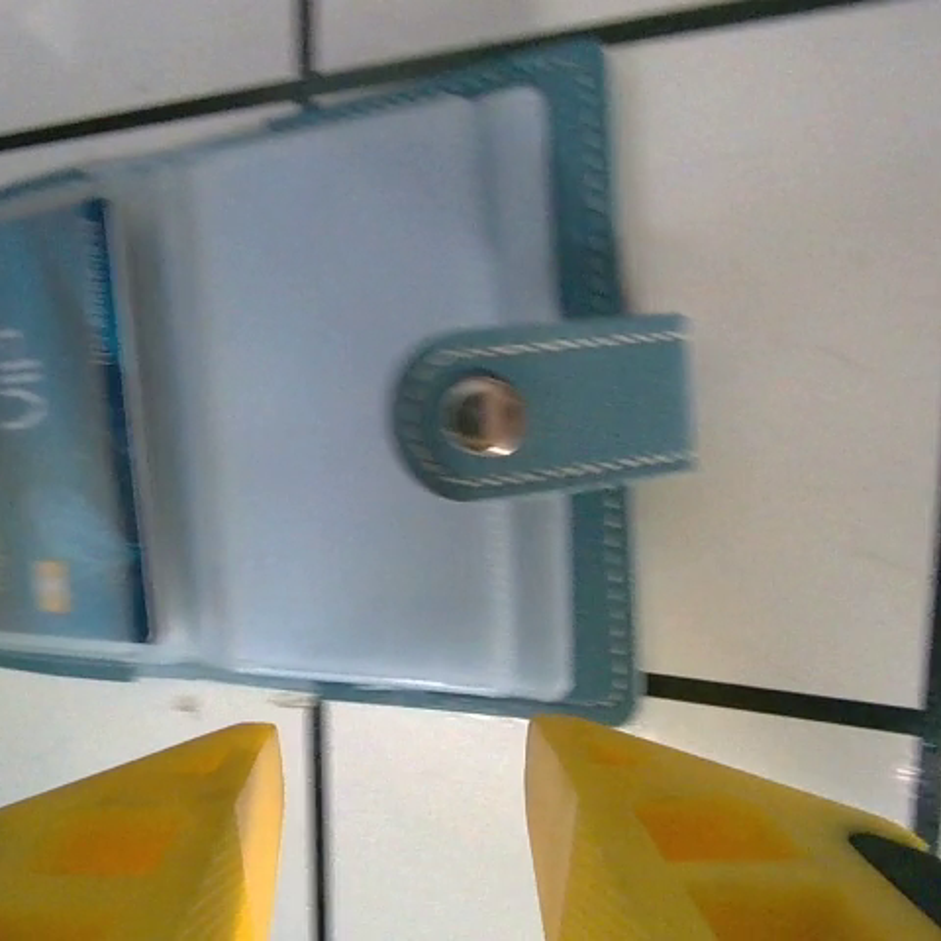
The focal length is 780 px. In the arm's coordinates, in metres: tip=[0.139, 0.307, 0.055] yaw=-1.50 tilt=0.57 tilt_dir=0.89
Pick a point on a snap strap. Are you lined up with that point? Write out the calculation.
Snap strap: pixel (542, 412)
Going straight down, the gripper lands at: (495, 670)
Error right in the picture: about 0.013 m
Error up in the picture: about 0.042 m
Picture right, in the arm's axes = (cos(yaw), sin(yaw)) = (cos(-1.50), sin(-1.50)) = (0.071, -0.997)
Picture up, in the arm's axes = (-sin(yaw), cos(yaw)) = (0.997, 0.071)
Move = error right * picture right + error up * picture up = 0.013 * (0.071, -0.997) + 0.042 * (0.997, 0.071) = (0.043, -0.010) m
Goal = tip + move = (0.139, 0.307) + (0.043, -0.010) = (0.182, 0.297) m
Length of the move = sqrt(0.043^2 + (-0.010)^2) = 0.044 m
Lined up (within 0.02 m)? 0.044 >= 0.02, so no
